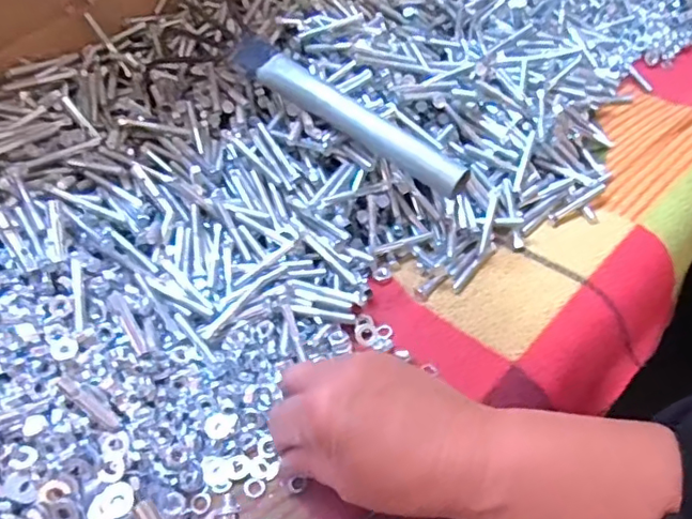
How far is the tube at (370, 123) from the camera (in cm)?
44.9
